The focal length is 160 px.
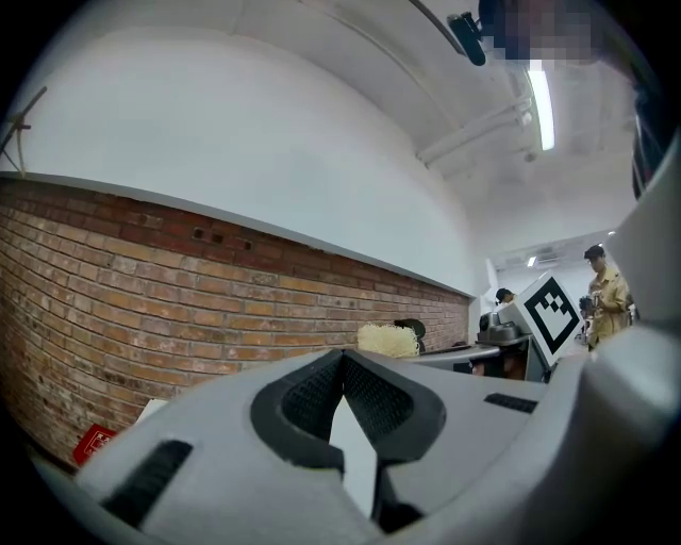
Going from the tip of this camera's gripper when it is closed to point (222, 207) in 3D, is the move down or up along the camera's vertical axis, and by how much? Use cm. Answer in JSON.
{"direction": "up", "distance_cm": 25.2}

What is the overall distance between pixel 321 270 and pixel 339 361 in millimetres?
670

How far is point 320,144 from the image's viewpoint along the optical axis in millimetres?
693

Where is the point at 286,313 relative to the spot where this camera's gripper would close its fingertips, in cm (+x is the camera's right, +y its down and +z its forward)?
(-22.5, 12.3, 52.2)

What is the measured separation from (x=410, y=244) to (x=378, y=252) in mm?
354

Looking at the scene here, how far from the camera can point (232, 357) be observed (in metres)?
0.479

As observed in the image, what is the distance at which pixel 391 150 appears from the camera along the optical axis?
1.140m

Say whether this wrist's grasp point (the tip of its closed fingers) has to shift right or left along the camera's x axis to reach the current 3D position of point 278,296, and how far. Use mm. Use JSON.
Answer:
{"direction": "left", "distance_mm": 256}

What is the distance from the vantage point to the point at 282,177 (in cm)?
55.2

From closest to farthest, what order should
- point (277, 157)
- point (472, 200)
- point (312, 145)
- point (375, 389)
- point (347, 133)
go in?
1. point (375, 389)
2. point (277, 157)
3. point (312, 145)
4. point (347, 133)
5. point (472, 200)

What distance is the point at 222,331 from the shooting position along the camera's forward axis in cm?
48.0

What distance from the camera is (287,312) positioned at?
636 mm

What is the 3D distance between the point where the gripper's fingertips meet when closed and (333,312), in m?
0.672

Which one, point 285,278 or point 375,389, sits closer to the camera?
point 375,389

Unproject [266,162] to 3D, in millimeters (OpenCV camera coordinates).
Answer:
(-280, -416, 519)

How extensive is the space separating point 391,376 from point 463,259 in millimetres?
2421

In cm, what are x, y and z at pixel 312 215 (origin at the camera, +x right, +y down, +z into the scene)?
(-10.7, -21.6, 60.8)

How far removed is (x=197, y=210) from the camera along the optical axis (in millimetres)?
413

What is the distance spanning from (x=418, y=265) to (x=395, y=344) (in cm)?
102.1

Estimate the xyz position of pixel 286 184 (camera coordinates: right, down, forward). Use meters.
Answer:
(-0.202, -0.330, 0.559)

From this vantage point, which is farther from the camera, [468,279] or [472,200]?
[472,200]

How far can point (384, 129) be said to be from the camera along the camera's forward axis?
1.185m

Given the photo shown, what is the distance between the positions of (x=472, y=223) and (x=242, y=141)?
11.642ft

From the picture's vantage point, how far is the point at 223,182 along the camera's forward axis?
42.4 cm

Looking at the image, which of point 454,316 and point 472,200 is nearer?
point 454,316

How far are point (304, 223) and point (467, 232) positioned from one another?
9.878 ft

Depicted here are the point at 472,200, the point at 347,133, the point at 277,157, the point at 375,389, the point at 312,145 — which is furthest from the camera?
the point at 472,200
